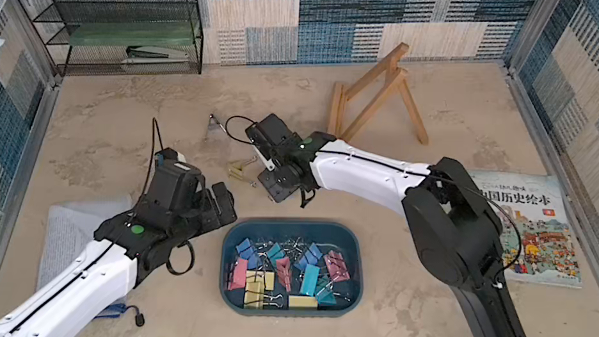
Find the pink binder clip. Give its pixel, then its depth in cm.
(335, 259), 88.2 cm
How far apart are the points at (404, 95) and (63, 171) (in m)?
0.732
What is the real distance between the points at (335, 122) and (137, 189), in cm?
44.3
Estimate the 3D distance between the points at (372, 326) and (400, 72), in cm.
44.9
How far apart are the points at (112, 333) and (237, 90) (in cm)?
59.3
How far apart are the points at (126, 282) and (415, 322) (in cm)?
53.4
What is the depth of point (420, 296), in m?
0.871
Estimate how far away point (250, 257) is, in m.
0.894
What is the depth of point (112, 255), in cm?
55.8
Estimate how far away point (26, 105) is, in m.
1.155
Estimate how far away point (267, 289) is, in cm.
86.7
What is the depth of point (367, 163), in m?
0.650
